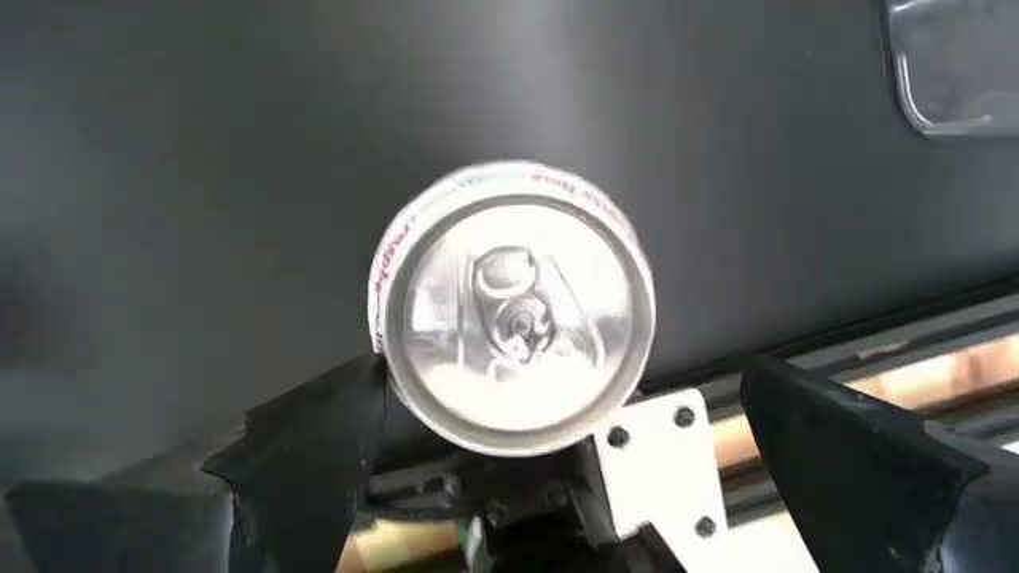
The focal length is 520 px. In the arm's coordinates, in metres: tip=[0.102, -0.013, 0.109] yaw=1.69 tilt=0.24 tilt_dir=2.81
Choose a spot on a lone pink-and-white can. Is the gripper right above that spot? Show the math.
Lone pink-and-white can: at (513, 303)
Spot straight below the gripper: (564, 376)
Offset right in the picture ≈ -0.011 m
Offset up in the picture ≈ 0.017 m
Picture right, in the arm's axes = (cos(yaw), sin(yaw)) = (cos(1.69), sin(1.69)) = (-0.119, 0.993)
Picture up, in the arm's axes = (-sin(yaw), cos(yaw)) = (-0.993, -0.119)
Move = offset right × picture right + offset up × picture up = -0.011 × (-0.119, 0.993) + 0.017 × (-0.993, -0.119) = (-0.016, -0.013) m
Goal = tip + move = (0.102, -0.013) + (-0.016, -0.013) = (0.086, -0.026) m
Distance to move = √((-0.016)² + (-0.013)²) = 0.021 m
Lined up (within 0.02 m)? 0.021 ≥ 0.02, so no
